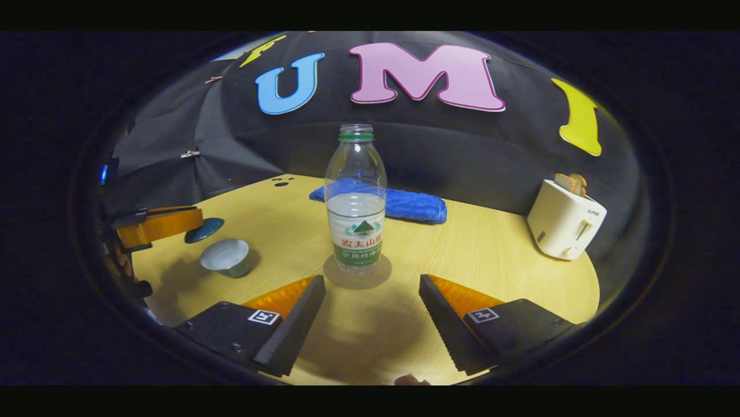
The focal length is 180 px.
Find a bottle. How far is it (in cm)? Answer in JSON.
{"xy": [355, 181], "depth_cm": 15.8}
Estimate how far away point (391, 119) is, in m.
0.43
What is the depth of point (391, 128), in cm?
45.1
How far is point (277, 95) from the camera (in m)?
0.44
